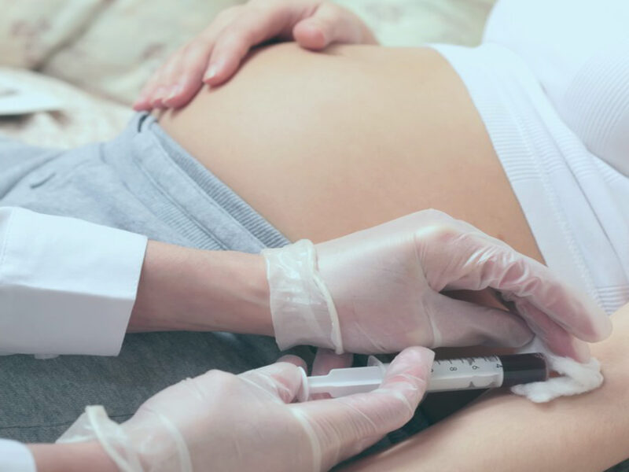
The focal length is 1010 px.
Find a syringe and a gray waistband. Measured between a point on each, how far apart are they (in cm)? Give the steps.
Syringe: at (441, 374), depth ~ 55.2 cm
Gray waistband: at (186, 190), depth ~ 64.6 cm
Offset in the image plane ~ 18.3 cm
Depth offset = 64.6 - 55.2 = 9.4 cm
Total distance = sqrt(offset in the image plane**2 + depth offset**2) = sqrt(18.3**2 + 9.4**2) = 20.6 cm
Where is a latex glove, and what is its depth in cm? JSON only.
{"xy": [411, 297], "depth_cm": 56.4}
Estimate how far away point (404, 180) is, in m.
0.623
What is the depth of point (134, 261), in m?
0.554
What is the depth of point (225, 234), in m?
0.623
